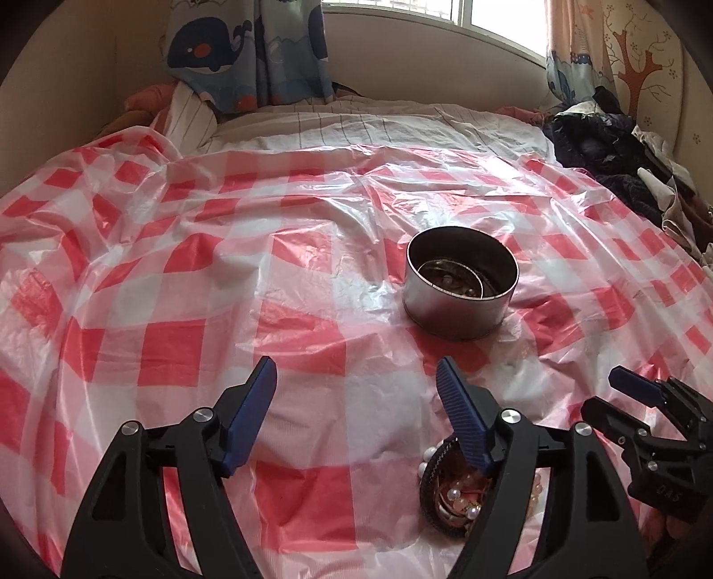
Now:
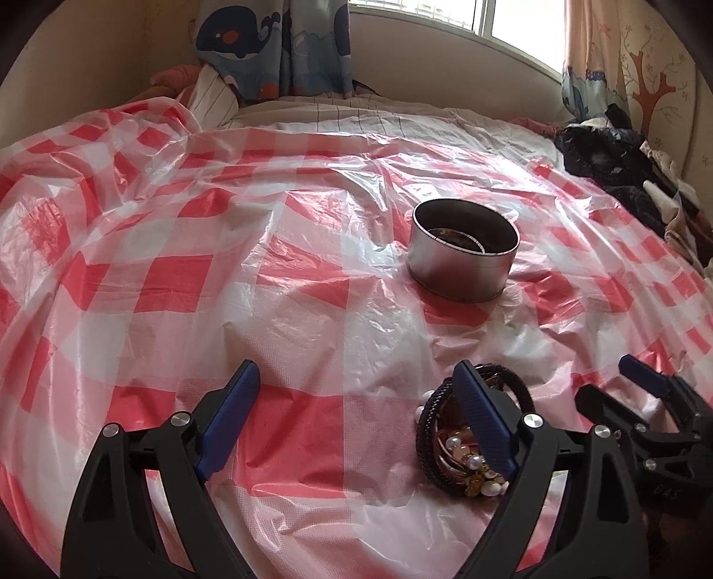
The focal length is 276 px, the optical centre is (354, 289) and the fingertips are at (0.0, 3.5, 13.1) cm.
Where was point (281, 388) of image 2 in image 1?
[292, 469]
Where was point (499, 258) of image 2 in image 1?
[498, 299]
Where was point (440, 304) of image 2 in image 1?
[437, 349]
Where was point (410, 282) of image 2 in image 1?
[407, 325]
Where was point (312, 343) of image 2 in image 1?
[315, 420]
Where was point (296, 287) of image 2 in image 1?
[293, 360]
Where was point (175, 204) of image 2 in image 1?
[160, 253]
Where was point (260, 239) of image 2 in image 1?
[251, 304]
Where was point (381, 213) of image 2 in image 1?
[372, 246]
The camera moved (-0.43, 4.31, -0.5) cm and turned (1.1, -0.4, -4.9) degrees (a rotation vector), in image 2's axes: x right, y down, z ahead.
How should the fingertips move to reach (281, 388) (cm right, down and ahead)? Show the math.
In image 1: (292, 469)
Lens distortion: too large to triangulate
Depth by eye ≈ 12.1 cm
Right of the camera ≈ -3.4 cm
Down from the camera ≈ 4.7 cm
From the fingertips = (right, down, depth) - fingertips = (-3.4, 4.7, 12.1) - (0.0, 3.5, 13.1) = (-3.4, 1.2, -1.0) cm
Would closing now pinch that exact spot? maybe
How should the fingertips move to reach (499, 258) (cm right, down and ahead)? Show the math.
In image 1: (498, 299)
Lens distortion: too large to triangulate
Depth by eye ≈ 18.2 cm
Right of the camera ≈ 10.7 cm
Down from the camera ≈ -2.3 cm
From the fingertips = (right, down, depth) - fingertips = (10.7, -2.3, 18.2) - (0.0, 3.5, 13.1) = (10.7, -5.8, 5.1) cm
Would closing now pinch that exact spot? no
